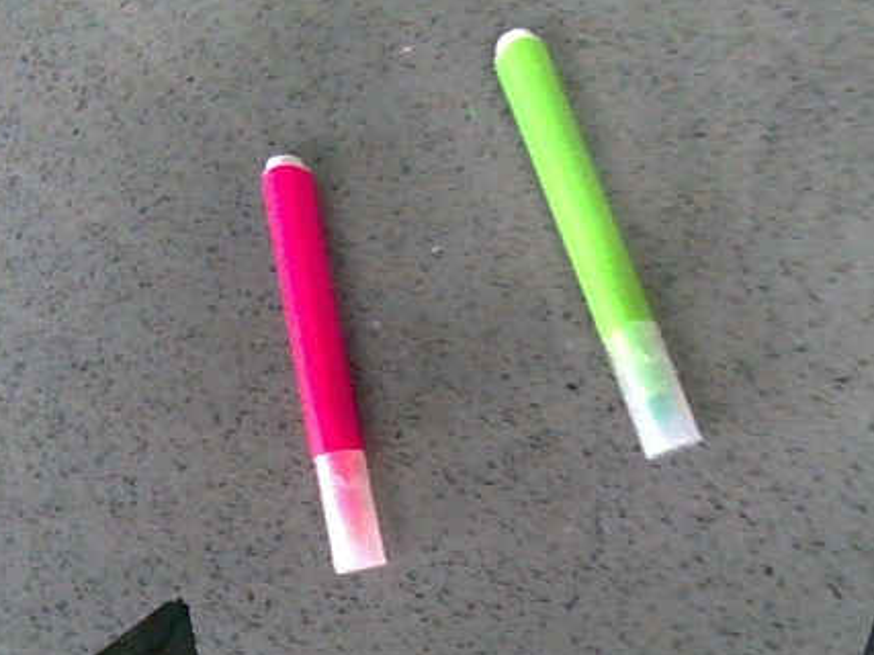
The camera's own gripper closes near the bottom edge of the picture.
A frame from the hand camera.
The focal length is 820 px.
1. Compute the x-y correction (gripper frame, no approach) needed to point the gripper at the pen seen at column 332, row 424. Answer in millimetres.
left 42 millimeters and down 45 millimeters
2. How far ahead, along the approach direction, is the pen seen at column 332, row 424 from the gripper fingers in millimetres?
134 millimeters
